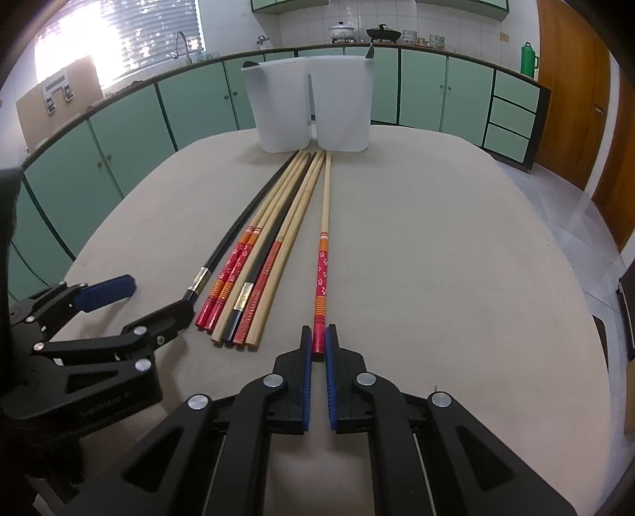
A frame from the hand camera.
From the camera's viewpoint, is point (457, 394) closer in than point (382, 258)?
yes

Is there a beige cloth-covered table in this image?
yes

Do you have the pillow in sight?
no

